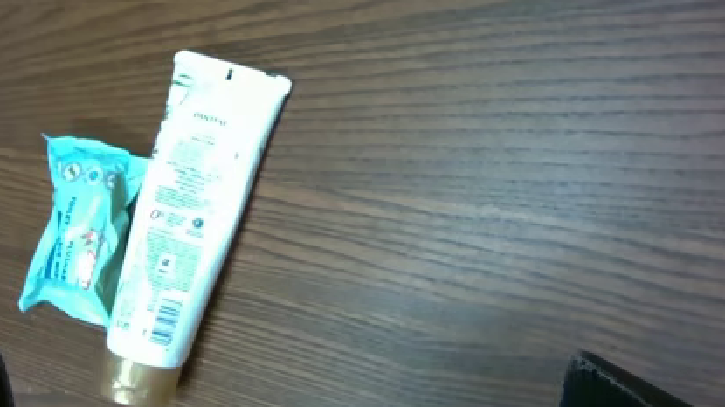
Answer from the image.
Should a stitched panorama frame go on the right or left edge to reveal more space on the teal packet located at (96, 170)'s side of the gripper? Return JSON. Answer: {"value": "left"}
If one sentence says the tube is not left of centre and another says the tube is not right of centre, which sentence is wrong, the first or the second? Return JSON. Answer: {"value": "the first"}
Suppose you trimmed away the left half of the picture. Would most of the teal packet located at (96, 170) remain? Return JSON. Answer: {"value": "no"}
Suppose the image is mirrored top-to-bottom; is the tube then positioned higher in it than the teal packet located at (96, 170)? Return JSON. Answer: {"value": "no"}
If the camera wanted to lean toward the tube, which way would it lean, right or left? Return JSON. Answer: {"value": "left"}
